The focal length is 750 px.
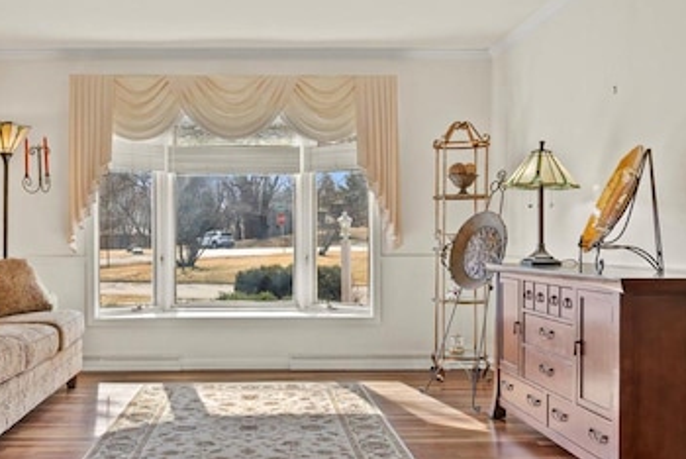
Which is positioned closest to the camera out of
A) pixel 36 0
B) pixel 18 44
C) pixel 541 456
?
pixel 541 456

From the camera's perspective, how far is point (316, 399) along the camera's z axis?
4.88 metres

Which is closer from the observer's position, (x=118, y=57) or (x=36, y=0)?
(x=36, y=0)

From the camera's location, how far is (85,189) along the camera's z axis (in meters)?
5.62

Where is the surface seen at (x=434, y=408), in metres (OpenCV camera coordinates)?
(0.55, 1.11, 4.72)

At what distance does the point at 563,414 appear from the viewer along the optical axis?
361 cm

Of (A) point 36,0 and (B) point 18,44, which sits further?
(B) point 18,44

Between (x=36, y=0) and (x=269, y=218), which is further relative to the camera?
(x=269, y=218)

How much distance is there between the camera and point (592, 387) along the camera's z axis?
331 centimetres

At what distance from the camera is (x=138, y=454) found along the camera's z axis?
3.56 meters

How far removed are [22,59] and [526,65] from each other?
3.77 metres

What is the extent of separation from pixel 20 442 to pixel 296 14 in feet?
10.2

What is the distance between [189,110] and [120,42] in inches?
28.0

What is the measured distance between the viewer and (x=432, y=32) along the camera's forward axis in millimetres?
5564

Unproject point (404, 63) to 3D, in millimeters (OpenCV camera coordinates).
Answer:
(467, -1295, 6054)

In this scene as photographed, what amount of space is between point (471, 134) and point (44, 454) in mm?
3637

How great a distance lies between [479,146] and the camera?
5.50 meters

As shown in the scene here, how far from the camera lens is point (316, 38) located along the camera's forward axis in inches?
220

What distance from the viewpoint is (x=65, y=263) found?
18.7 feet

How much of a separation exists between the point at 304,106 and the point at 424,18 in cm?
116

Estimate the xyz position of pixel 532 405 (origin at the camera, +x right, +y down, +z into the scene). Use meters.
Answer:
(0.96, 0.91, 4.01)

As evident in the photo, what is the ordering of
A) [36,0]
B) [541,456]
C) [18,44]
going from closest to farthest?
[541,456] → [36,0] → [18,44]

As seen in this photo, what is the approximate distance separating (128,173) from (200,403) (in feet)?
7.09
